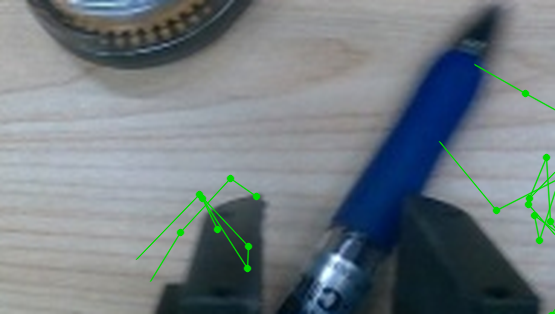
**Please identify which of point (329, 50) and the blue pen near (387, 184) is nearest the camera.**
the blue pen near (387, 184)

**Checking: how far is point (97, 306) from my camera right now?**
4 in

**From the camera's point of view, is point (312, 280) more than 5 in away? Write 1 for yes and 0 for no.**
0

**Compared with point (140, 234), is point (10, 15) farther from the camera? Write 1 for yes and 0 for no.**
1

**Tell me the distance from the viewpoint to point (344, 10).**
5 in

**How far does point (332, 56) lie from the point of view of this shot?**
5 in

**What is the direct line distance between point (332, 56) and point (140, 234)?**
2 in

